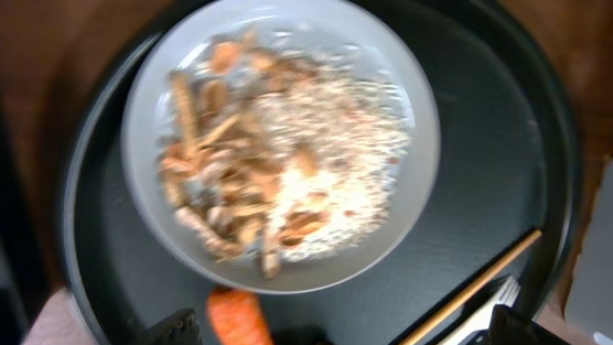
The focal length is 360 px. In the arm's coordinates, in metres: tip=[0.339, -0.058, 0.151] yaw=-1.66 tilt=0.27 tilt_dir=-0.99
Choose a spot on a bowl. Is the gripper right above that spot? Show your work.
Bowl: pixel (330, 25)
Going straight down, the gripper lands at: (300, 191)
Gap right in the image ≈ 0.021 m
Gap up in the image ≈ 0.095 m
Image right, in the arm's axes = (cos(yaw), sin(yaw)) = (cos(-1.66), sin(-1.66)) = (-0.089, -0.996)
Image up, in the arm's axes = (-sin(yaw), cos(yaw)) = (0.996, -0.089)
Move = gap right × image right + gap up × image up = 0.021 × (-0.089, -0.996) + 0.095 × (0.996, -0.089) = (0.093, -0.029) m
New position = tip + move = (0.339, -0.058) + (0.093, -0.029) = (0.432, -0.087) m
Distance to move = √(0.093² + (-0.029)²) = 0.097 m
Lined up (within 0.02 m)? 0.097 ≥ 0.02, so no
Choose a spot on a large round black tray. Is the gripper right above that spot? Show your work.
Large round black tray: pixel (506, 187)
Going straight down, the gripper lands at: (300, 191)
Gap right in the image ≈ 0.163 m
Gap up in the image ≈ -0.013 m
Image right, in the arm's axes = (cos(yaw), sin(yaw)) = (cos(-1.66), sin(-1.66)) = (-0.089, -0.996)
Image up, in the arm's axes = (-sin(yaw), cos(yaw)) = (0.996, -0.089)
Move = gap right × image right + gap up × image up = 0.163 × (-0.089, -0.996) + (-0.013) × (0.996, -0.089) = (-0.027, -0.161) m
New position = tip + move = (0.339, -0.058) + (-0.027, -0.161) = (0.312, -0.219) m
Distance to move = √((-0.027)² + (-0.161)²) = 0.163 m
Lined up (within 0.02 m)? 0.163 ≥ 0.02, so no
